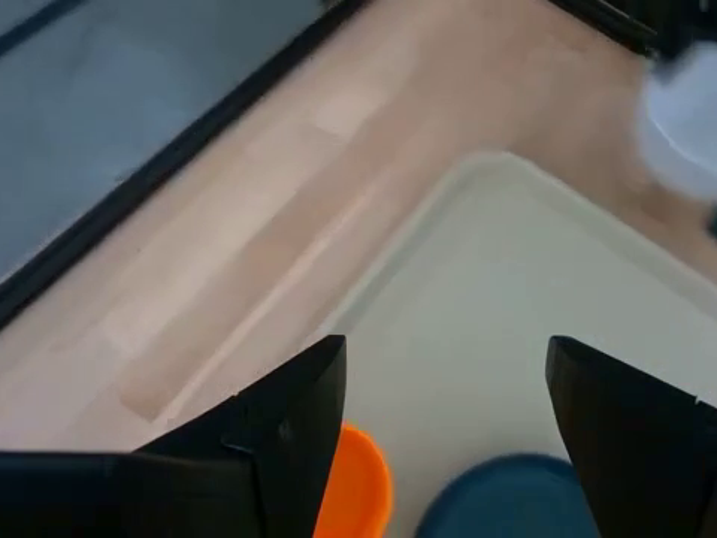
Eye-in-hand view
- Is pixel (136, 475) nearer the camera than pixel (416, 51), or is it the reverse?
- pixel (136, 475)
- Let me know the depth of pixel (257, 45).
- 69.7 inches
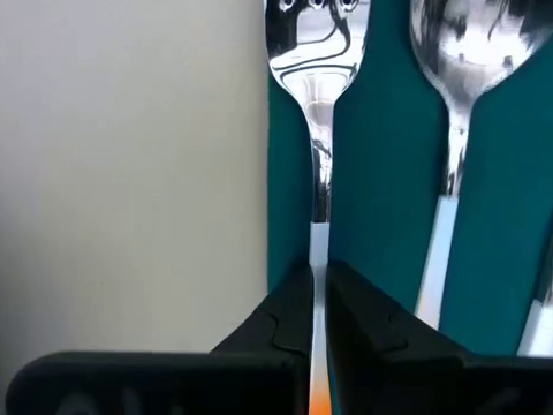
- Let me know the depth of pixel (522, 280).
- 4.9 inches
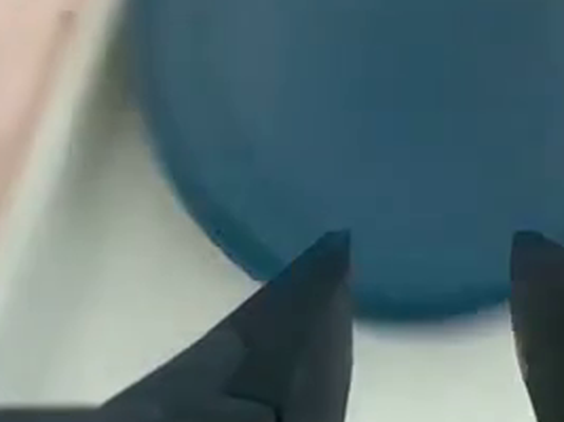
- Let me know the depth of pixel (543, 32).
- 9.4 inches
